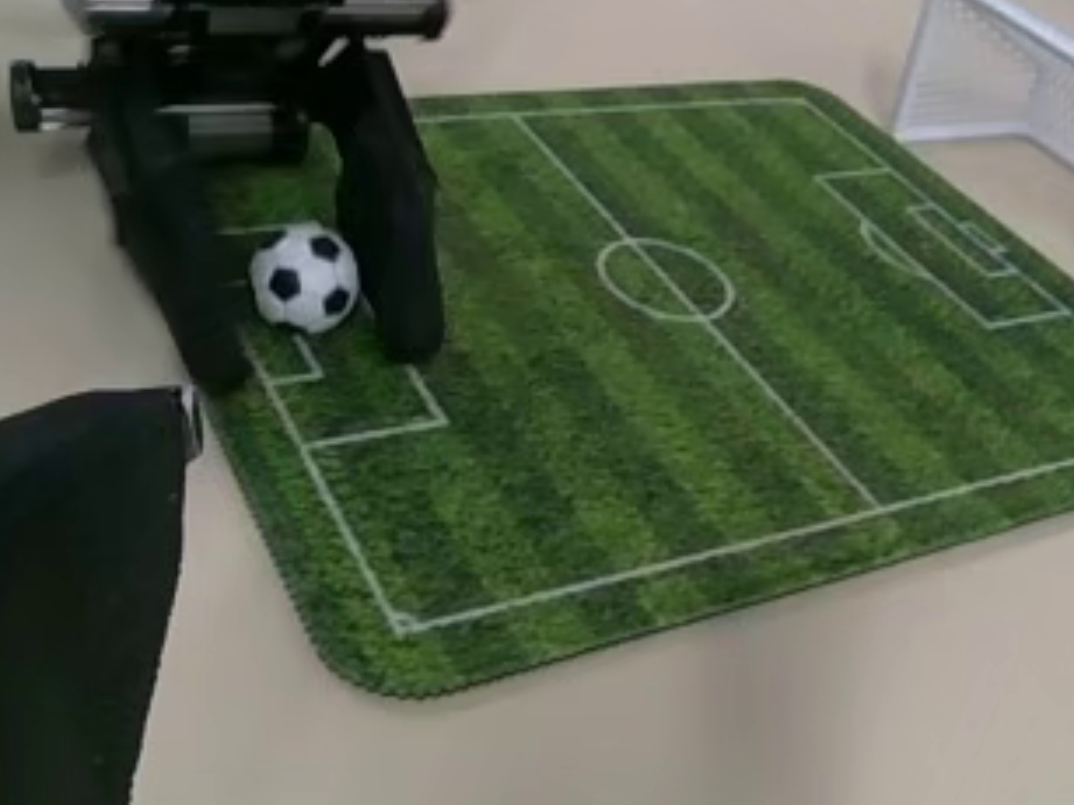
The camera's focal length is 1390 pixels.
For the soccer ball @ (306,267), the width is 2cm.
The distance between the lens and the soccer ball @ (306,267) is 30cm.
